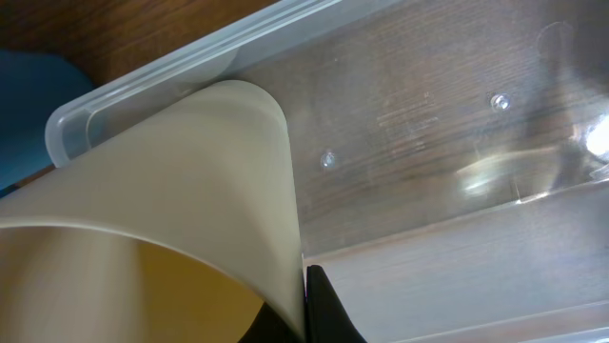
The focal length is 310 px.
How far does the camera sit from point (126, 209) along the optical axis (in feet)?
0.204

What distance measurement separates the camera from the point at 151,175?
0.075 metres

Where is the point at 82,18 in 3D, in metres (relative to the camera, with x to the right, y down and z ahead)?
(-0.147, -0.101, 0.201)

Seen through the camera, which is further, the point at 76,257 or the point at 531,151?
the point at 531,151

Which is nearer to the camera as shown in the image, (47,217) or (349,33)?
(47,217)

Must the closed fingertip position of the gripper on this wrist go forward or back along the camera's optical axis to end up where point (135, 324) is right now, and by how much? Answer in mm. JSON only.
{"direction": "forward", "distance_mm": 20}

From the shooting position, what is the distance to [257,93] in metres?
0.193

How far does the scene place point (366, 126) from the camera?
215mm

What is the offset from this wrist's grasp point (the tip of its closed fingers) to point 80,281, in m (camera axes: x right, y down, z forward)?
(-0.078, 0.005, 0.013)

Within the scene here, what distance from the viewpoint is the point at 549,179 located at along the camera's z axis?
0.218 m

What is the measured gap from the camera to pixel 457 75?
0.198m

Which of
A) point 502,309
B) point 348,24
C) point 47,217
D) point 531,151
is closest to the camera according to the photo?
point 47,217

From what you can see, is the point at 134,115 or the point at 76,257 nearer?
the point at 76,257

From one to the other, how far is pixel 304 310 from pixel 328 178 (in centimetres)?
16.3

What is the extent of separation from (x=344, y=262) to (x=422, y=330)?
104mm

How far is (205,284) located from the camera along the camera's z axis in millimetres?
126

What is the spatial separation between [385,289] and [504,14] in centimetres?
21.9

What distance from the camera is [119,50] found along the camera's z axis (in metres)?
0.207

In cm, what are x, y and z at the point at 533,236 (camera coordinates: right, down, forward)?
(17.7, 5.0, 23.7)

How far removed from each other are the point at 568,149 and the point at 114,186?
0.265m

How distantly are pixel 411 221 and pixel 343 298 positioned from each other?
9.5 centimetres

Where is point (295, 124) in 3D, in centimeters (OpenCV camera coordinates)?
(-0.7, -3.3, 21.8)

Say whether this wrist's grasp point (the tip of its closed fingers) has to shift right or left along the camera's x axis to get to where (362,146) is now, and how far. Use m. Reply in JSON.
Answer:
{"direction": "right", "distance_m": 0.041}

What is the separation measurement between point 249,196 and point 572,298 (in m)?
0.310

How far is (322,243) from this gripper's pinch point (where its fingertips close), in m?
0.161

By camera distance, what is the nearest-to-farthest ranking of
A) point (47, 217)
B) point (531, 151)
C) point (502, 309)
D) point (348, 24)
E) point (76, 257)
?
point (47, 217)
point (76, 257)
point (348, 24)
point (531, 151)
point (502, 309)

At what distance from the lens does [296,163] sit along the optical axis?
0.752ft
